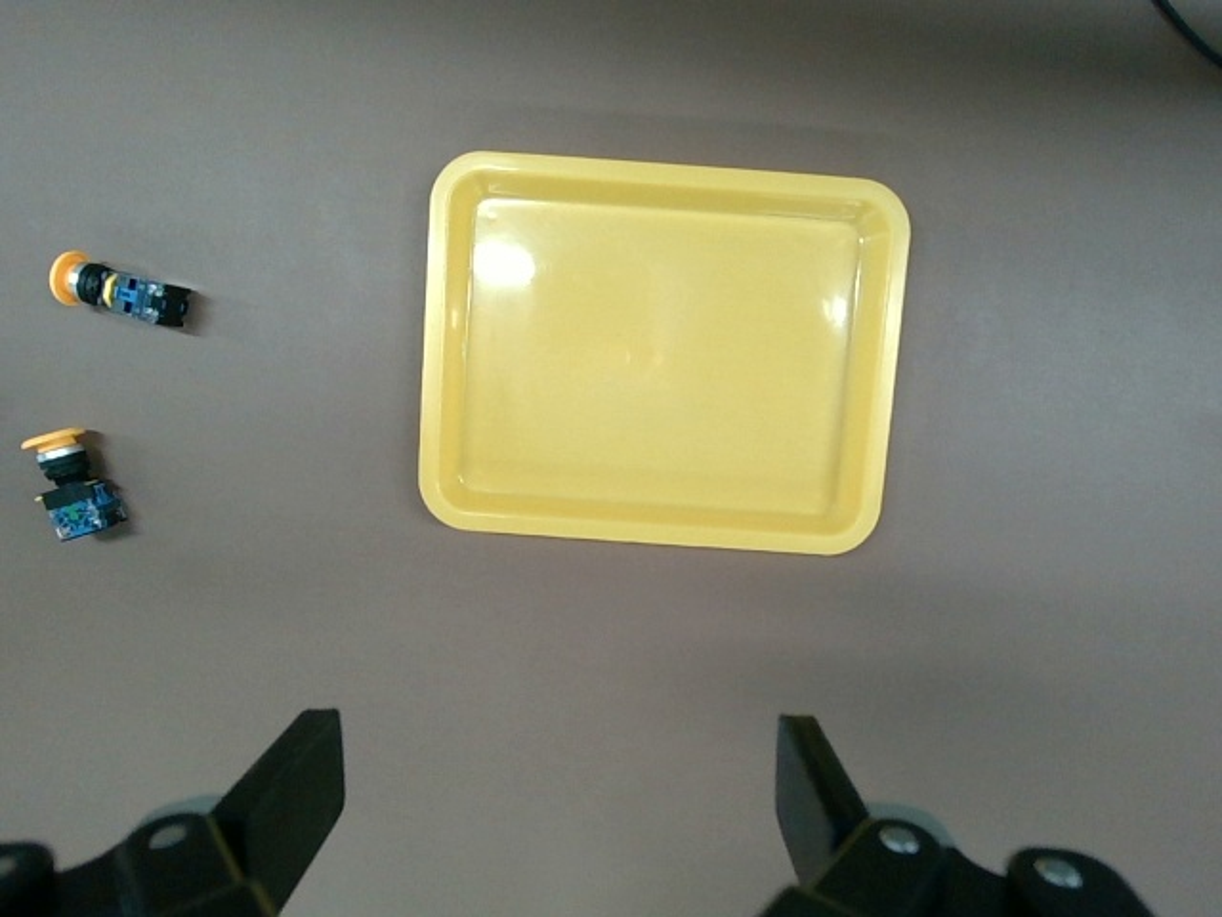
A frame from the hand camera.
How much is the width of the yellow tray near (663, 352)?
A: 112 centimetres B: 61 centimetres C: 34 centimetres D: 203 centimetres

C

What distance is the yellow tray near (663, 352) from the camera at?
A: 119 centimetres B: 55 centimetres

B

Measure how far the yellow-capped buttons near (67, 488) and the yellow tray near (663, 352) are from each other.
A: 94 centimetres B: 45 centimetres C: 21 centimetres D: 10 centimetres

B

